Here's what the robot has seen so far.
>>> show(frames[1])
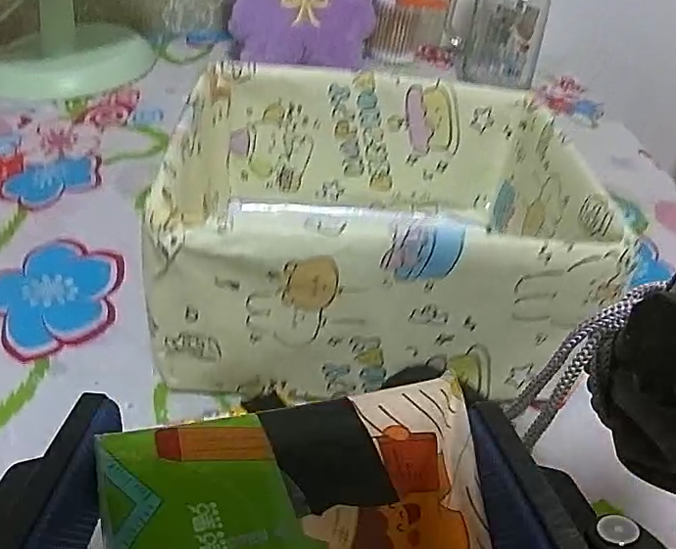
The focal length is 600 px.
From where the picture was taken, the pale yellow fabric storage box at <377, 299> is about 22.7cm away.
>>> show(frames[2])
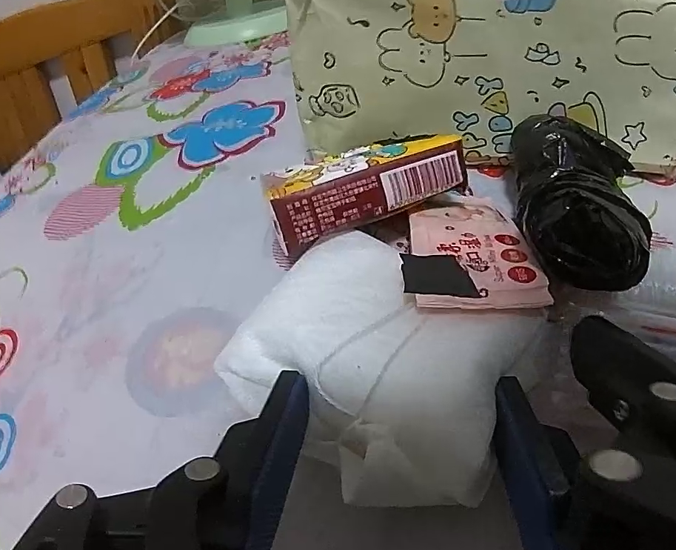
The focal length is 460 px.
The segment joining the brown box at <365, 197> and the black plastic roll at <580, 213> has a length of 7.0cm.
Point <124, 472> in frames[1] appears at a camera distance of 9.4cm.
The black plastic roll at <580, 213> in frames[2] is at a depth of 11.2cm.
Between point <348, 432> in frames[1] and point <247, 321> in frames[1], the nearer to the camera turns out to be point <348, 432> in frames[1].
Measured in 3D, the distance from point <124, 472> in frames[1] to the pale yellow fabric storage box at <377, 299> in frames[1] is 14.4cm.
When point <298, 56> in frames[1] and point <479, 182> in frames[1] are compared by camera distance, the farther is point <298, 56> in frames[1].
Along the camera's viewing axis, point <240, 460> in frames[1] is 10.0cm out.
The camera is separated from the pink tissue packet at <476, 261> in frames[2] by 13.5cm.
